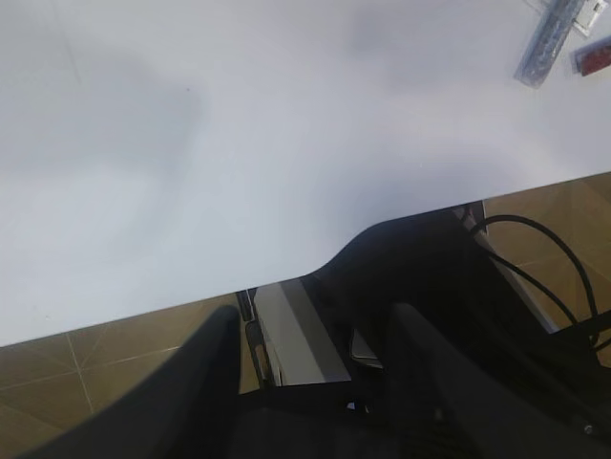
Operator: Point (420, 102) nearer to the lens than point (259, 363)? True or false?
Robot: True
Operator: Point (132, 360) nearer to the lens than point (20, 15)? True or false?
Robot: False
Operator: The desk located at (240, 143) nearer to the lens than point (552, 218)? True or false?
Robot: True
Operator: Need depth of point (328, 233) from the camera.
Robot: I'd estimate 0.307 meters.
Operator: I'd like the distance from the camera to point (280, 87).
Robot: Around 0.283 meters.
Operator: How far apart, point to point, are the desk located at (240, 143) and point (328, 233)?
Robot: It comes to 0.081 meters.
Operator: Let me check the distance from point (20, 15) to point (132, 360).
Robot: I'd say 1.045 meters.
